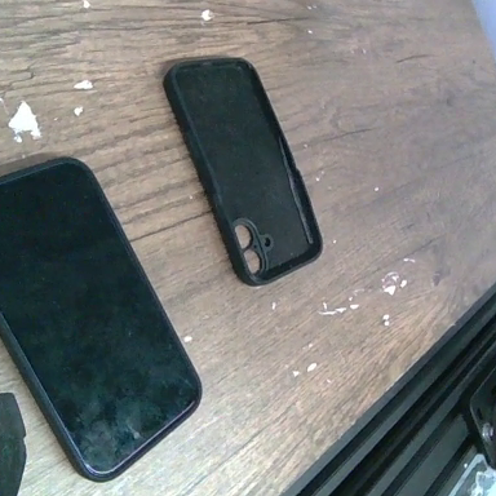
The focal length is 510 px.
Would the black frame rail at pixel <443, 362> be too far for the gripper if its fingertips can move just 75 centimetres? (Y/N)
N
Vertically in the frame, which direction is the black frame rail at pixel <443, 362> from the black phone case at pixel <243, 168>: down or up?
down
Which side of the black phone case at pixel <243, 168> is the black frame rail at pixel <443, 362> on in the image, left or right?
right
